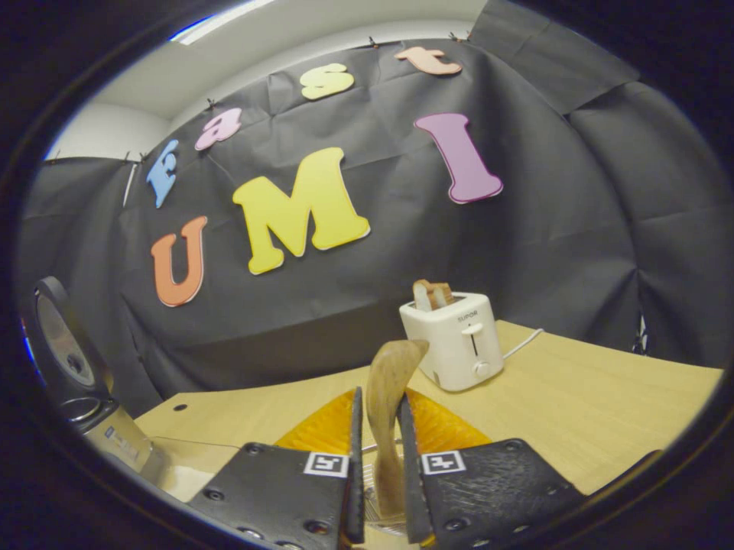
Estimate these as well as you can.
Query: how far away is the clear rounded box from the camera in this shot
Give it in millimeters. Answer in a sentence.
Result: I don't see a clear rounded box.
Query: Can you tell how far the white toaster is from the camera? Give it in millimeters. Tell me briefly.
Result: Maybe 359 mm.
